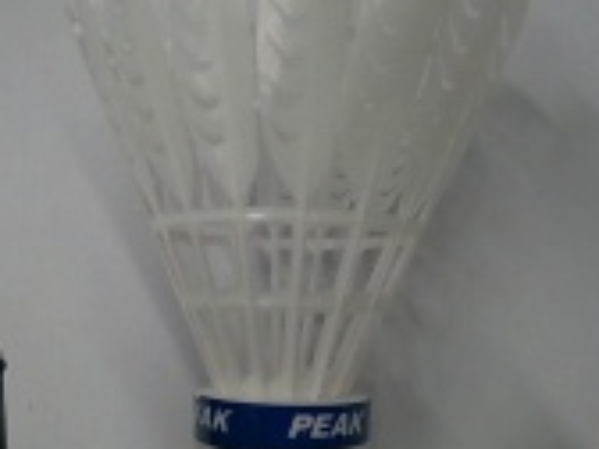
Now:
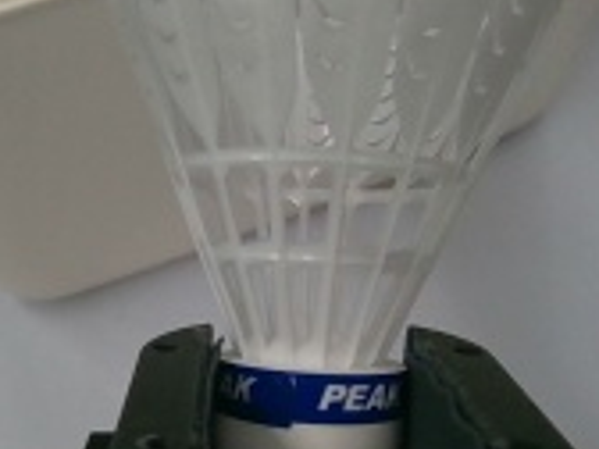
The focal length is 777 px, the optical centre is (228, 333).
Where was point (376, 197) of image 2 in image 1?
moved
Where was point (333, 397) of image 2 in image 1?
moved
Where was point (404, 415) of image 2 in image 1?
on the gripper
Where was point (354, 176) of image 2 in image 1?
moved
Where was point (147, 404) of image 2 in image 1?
on the gripper
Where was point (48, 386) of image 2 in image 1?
out of view
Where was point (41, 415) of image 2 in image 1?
out of view
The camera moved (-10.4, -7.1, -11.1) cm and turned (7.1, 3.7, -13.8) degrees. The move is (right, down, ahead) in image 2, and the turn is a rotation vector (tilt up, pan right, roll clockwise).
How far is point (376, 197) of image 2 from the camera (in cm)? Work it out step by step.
Same point in image 1: it moved, so can't triangulate
Depth by eye ≈ 8.1 cm
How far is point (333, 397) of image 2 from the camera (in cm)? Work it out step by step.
Same point in image 1: it moved, so can't triangulate
Depth by eye ≈ 8.7 cm
